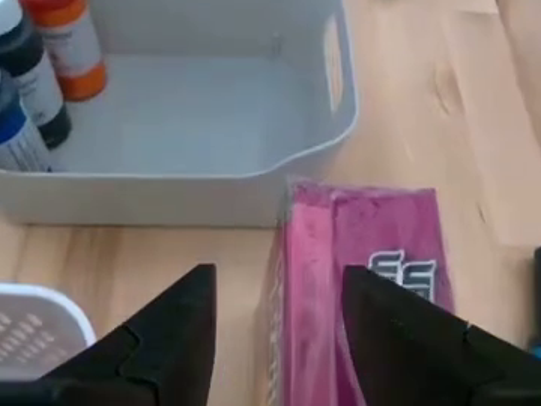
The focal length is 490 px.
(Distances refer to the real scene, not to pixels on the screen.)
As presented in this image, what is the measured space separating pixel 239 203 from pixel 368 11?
0.209 metres

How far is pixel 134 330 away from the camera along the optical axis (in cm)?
7.2

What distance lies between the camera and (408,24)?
35.7 cm

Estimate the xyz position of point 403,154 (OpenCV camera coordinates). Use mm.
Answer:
(79, -29, 298)

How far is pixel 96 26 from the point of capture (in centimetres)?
29.1

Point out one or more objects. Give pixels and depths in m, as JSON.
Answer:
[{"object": "pink packet", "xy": [314, 313], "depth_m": 0.120}, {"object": "grey bin", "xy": [191, 98], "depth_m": 0.302}]

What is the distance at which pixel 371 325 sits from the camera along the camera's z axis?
0.088 metres

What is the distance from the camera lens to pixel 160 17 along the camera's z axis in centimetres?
29.0

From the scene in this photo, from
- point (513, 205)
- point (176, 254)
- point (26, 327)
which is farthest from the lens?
point (513, 205)

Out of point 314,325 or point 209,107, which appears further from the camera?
point 209,107

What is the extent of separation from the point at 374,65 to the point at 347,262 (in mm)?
237

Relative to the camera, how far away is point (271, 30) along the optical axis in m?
0.304

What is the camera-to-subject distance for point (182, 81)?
1.009ft

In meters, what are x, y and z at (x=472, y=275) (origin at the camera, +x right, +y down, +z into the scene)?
(0.105, 0.038, 0.261)

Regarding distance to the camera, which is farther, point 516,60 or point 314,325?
point 516,60

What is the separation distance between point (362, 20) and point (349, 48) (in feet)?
0.481

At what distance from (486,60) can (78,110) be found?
0.274 m

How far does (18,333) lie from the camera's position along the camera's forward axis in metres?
0.171
